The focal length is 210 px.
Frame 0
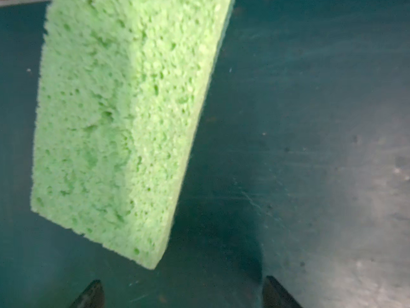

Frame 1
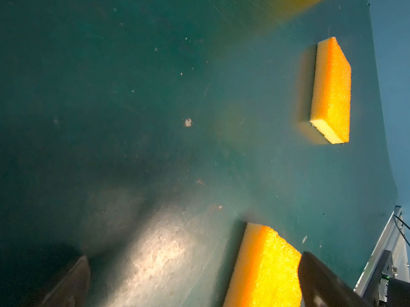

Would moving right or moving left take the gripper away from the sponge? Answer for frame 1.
left

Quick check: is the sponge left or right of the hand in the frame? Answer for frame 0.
left

